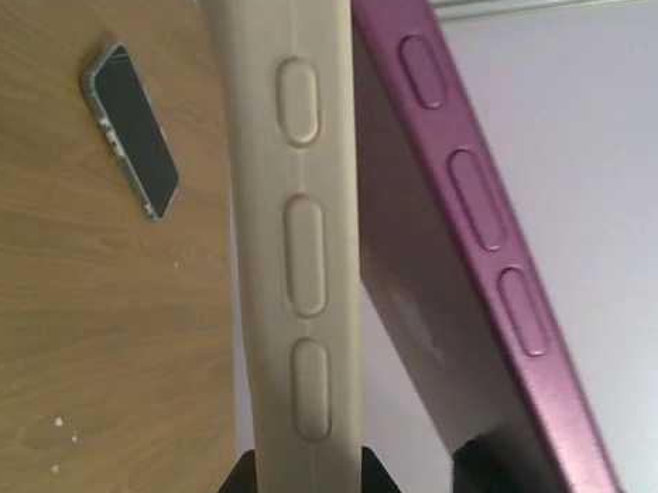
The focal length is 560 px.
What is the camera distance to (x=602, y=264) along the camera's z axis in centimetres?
69.6

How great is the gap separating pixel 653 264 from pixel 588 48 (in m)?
0.281

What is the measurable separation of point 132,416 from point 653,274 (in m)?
0.616

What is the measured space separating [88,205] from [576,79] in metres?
0.605

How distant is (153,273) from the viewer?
1.701ft

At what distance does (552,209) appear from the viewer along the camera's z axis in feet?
2.339

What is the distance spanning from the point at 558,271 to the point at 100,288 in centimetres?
54.3

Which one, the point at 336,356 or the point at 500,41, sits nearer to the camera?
the point at 336,356

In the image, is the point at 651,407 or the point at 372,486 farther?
the point at 651,407

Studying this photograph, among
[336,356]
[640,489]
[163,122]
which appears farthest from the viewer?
[640,489]

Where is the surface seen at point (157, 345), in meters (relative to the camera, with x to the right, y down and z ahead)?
(-0.164, 0.095, 0.519)

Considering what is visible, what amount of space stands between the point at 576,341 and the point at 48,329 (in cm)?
60.1

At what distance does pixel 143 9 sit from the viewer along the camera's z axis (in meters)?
0.534

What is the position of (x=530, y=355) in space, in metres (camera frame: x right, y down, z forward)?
(0.026, 0.014, 0.072)

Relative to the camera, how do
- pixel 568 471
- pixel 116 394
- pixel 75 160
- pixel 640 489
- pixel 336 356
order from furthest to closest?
1. pixel 640 489
2. pixel 116 394
3. pixel 75 160
4. pixel 568 471
5. pixel 336 356

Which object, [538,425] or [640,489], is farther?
[640,489]

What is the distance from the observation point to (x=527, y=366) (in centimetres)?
7.3

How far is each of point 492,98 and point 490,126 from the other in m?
0.037

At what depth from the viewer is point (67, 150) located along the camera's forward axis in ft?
1.330

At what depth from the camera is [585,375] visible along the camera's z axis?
2.261ft

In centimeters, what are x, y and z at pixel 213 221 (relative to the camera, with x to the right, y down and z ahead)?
(-14.1, -3.0, 67.7)

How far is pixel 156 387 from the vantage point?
510 millimetres

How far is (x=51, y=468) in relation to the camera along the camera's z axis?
1.186 ft
